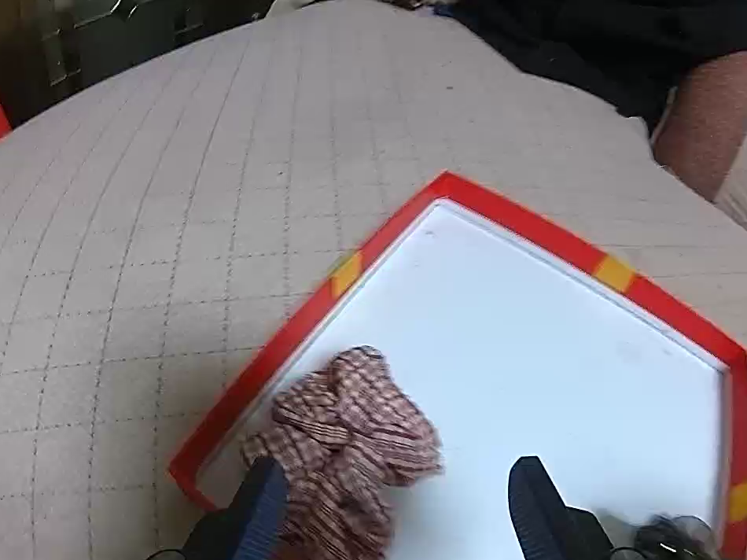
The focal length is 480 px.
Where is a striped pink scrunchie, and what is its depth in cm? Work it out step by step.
Location: (347, 435)
Opposite edges: (290, 387), (392, 531)
Span in the image = sqrt((392 - 290)^2 + (531 - 387)^2) = 176 px
Actual span ≈ 6.9 cm
Distance from the camera = focal length * actual span / span in the image = 480 * 6.9 / 176 = 18.8 cm
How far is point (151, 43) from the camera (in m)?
0.715
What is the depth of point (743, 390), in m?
0.271
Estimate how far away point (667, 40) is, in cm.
46.5
